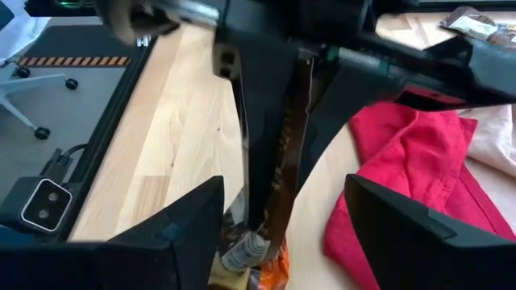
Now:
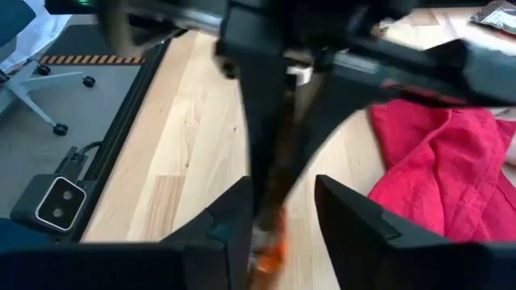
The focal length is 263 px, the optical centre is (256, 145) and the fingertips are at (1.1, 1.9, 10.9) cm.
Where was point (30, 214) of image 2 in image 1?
[15, 216]
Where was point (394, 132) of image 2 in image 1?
[369, 131]
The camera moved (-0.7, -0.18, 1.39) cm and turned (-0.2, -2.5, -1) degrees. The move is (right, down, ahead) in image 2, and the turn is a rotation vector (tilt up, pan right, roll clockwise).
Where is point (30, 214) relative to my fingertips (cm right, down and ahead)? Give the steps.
Match in image 1: (15, 216)
Lens distortion: small
Without the rotation = (15, 216) rotated by (0.2, 2.5, 1) degrees = (34, 208)
Disparity in y = 208 - 214 = -6 px, too small to triangulate
Depth ≈ 22.9 cm
Right of the camera ≈ -20.0 cm
Down from the camera ≈ 6.2 cm
From the fingertips = (right, down, depth) - fingertips = (-20.0, 6.2, 22.9) - (1.1, 1.9, 10.9) = (-21.1, 4.3, 12.0) cm
Between the fingers? no
